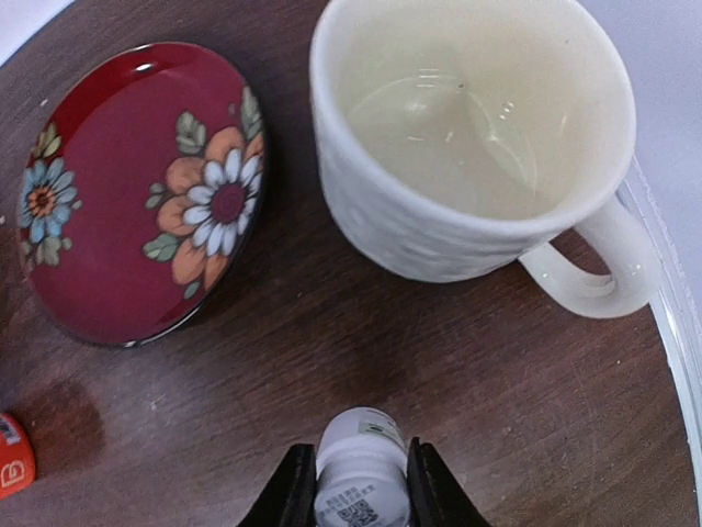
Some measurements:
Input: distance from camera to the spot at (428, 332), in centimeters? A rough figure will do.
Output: 16
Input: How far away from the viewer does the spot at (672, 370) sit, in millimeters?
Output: 149
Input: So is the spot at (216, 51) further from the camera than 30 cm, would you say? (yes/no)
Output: No
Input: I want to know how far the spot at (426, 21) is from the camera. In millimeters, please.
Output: 110
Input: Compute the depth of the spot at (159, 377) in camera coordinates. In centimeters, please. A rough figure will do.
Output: 16
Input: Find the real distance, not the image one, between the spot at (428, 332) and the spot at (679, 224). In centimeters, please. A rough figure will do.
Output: 18
